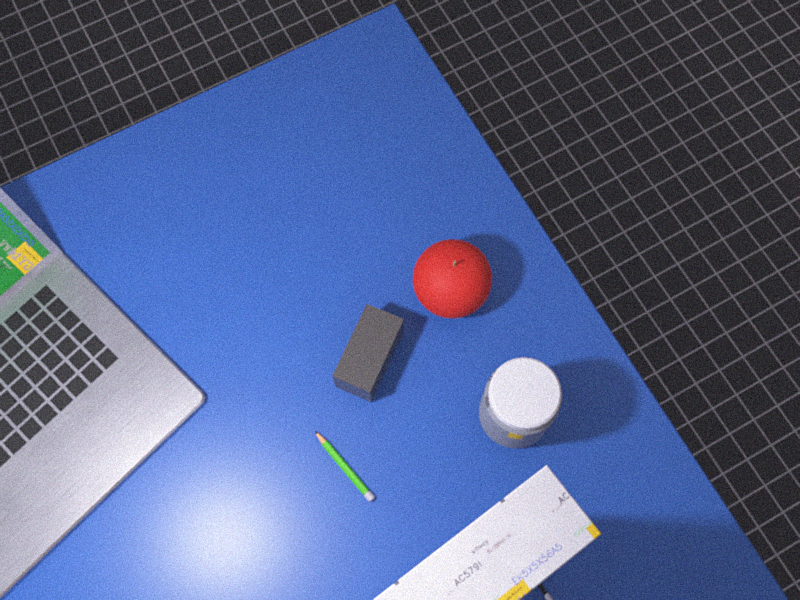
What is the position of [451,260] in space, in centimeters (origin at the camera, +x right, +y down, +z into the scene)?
(4.9, -3.7, 86.2)

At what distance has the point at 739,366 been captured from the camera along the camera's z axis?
162.0 centimetres

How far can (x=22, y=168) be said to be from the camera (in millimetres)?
1756

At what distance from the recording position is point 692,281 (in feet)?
5.488

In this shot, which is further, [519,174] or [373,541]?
[519,174]

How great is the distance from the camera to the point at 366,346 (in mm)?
863

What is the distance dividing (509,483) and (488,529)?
294mm

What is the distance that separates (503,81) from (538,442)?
1.099 metres

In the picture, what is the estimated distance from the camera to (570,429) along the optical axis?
0.881 m

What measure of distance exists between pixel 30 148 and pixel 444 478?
4.156ft

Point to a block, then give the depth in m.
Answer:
(368, 353), 0.861 m

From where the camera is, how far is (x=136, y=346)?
0.898 m

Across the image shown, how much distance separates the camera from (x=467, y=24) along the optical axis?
1857mm

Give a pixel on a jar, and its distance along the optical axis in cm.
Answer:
(520, 402), 79.3 cm

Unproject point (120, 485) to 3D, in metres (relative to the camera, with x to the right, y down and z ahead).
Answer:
(-0.264, 0.175, 0.863)

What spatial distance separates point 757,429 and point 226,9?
51.38 inches

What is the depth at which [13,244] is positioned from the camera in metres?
0.890

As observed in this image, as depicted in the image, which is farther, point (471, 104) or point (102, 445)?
point (471, 104)
